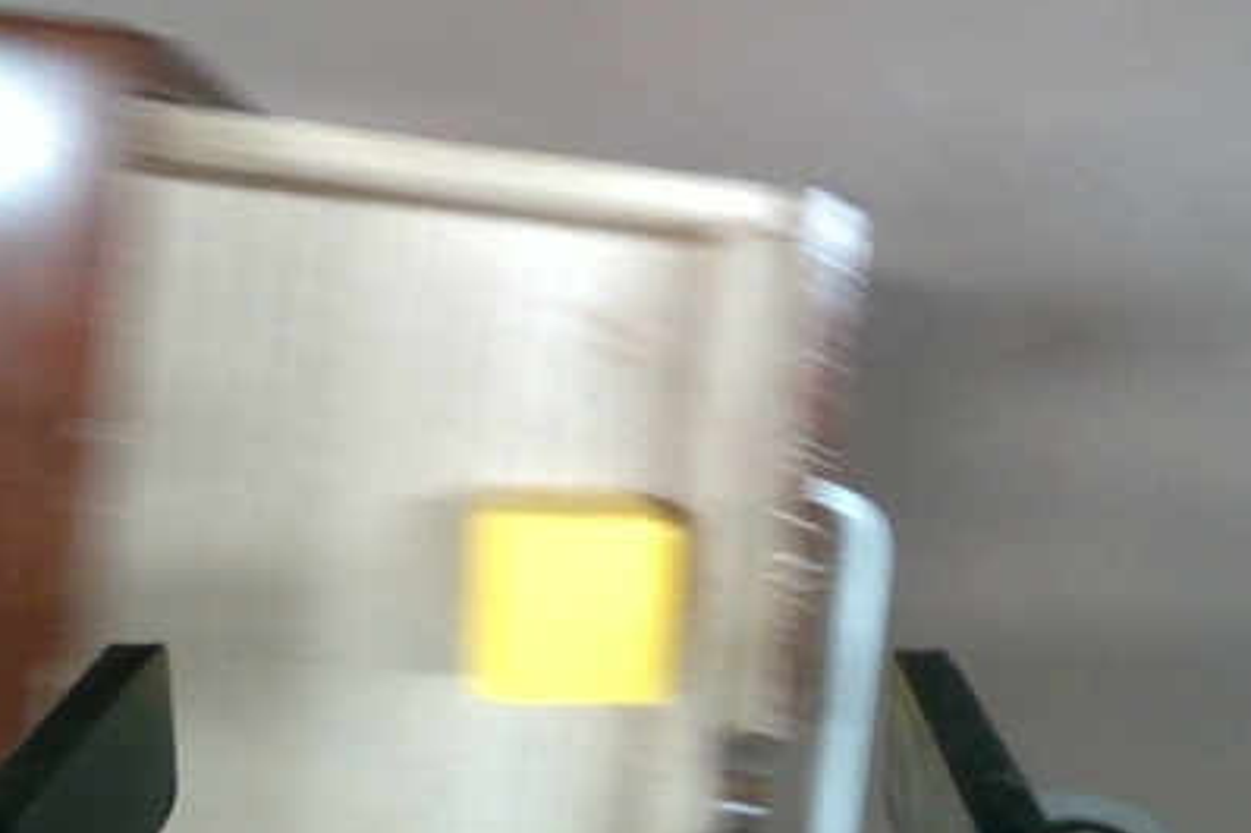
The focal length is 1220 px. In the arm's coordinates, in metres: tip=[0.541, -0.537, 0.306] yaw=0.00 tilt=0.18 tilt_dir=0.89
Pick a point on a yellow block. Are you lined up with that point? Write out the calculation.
Yellow block: pixel (573, 573)
Going straight down, the gripper lands at: (500, 519)
Gap right in the picture ~ 0.020 m
Gap up in the picture ~ -0.014 m
Picture right, in the arm's axes = (cos(yaw), sin(yaw)) = (cos(0.00), sin(0.00)) = (1.000, 0.000)
Picture up, in the arm's axes = (-sin(yaw), cos(yaw)) = (0.000, 1.000)
Move = gap right * picture right + gap up * picture up = 0.020 * (1.000, 0.000) + (-0.014) * (0.000, 1.000) = (0.020, -0.014) m
Goal = tip + move = (0.541, -0.537) + (0.020, -0.014) = (0.561, -0.551) m
Distance to move = sqrt(0.020**2 + (-0.014)**2) = 0.024 m
Lined up (within 0.02 m)? 0.024 >= 0.02, so no
